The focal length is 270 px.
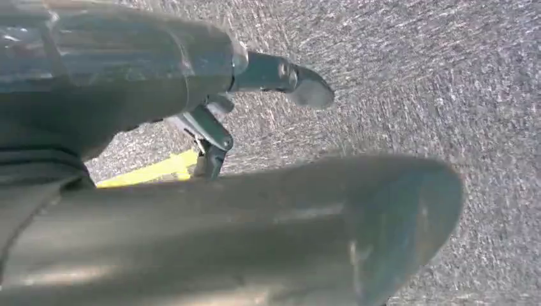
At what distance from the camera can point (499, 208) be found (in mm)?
461

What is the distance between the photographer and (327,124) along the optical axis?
0.53 meters

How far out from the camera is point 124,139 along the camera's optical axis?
72.7 centimetres

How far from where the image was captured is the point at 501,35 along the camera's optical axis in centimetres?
41.0

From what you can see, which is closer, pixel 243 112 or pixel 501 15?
pixel 501 15

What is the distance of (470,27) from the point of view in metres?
0.42

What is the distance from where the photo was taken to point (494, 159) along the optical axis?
1.471 ft

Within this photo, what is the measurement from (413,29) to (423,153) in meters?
0.21

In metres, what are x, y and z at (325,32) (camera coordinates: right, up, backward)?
(0.093, 0.226, -0.501)

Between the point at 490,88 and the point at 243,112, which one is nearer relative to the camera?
the point at 490,88

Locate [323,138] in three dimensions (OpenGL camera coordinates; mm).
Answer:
(97, 33, -542)

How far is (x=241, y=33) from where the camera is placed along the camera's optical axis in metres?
0.56

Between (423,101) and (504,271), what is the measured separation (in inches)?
13.29

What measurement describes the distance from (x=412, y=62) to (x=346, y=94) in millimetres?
119

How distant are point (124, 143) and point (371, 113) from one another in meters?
0.63

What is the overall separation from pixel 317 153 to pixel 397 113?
165 mm

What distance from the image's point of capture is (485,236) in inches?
18.79

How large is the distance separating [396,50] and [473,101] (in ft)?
0.49

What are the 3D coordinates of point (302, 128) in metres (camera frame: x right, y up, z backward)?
(0.057, 0.053, -0.553)

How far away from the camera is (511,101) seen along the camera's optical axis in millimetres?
423
